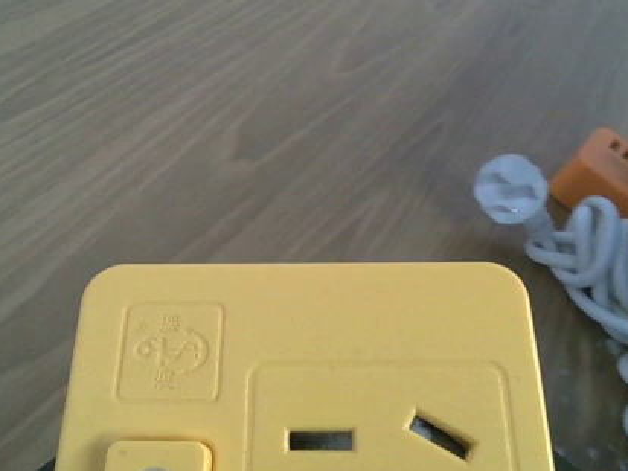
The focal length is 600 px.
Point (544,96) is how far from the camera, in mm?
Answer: 440 mm.
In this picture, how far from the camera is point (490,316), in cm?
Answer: 7.5 cm.
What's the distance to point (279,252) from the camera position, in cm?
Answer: 28.1 cm.
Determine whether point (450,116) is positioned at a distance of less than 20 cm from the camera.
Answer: No.
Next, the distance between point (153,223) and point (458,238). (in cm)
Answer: 16.0 cm.
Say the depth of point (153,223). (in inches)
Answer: 10.6 in.
